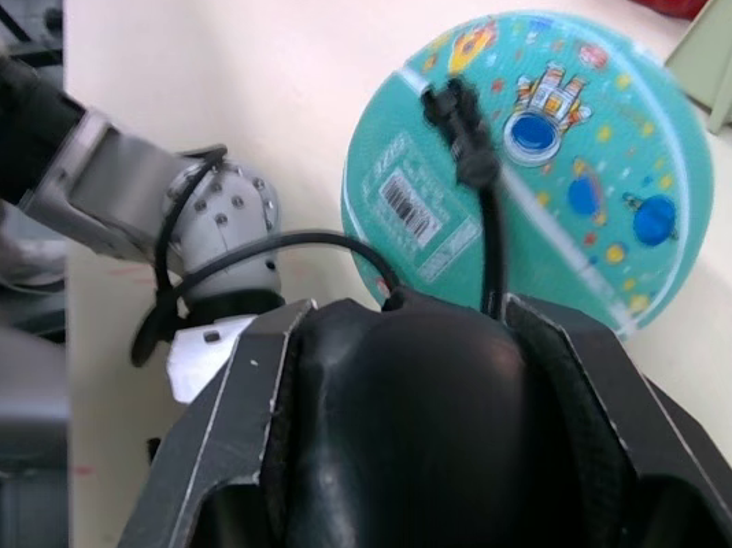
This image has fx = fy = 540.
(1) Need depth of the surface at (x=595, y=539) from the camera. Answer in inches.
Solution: 2.5 in.
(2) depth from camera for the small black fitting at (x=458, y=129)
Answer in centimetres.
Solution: 18.6 cm.
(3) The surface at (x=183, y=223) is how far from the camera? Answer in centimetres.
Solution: 25.2 cm.
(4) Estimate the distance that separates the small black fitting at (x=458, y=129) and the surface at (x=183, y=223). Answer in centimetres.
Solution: 13.8 cm.
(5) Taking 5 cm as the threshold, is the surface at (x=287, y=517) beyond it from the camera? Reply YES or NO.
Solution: YES.
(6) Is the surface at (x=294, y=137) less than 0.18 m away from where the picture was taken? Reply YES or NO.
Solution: NO.
